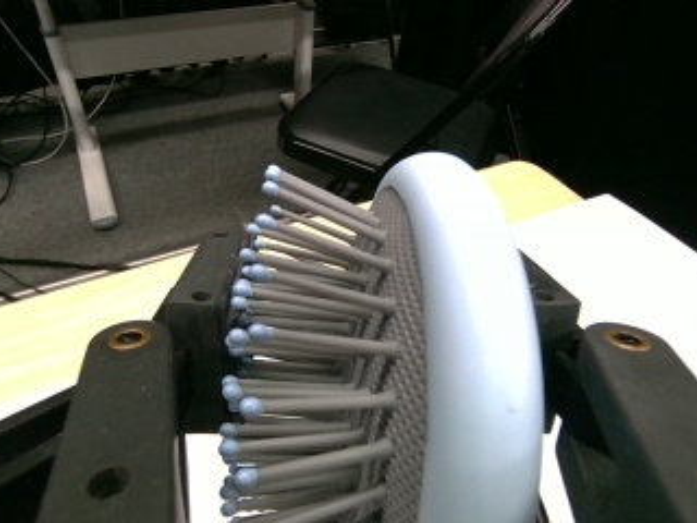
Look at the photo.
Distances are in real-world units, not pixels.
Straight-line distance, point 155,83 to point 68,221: 83 centimeters.
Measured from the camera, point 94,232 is 125 centimeters away.
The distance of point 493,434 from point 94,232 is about 138 centimeters.
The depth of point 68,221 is 126 centimeters.
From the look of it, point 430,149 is 82 centimeters from the camera.
